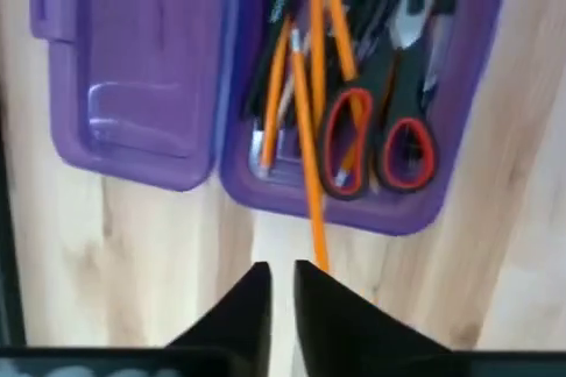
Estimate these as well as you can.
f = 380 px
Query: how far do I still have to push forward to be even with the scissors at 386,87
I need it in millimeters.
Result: roughly 134mm
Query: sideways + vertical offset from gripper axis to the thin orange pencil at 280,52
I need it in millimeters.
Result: right: 8mm, up: 70mm
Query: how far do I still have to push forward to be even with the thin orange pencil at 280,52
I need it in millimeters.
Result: roughly 164mm
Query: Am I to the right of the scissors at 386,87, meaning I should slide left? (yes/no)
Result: no
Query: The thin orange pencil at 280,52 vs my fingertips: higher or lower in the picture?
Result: higher
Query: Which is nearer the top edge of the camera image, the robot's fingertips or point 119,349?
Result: the robot's fingertips
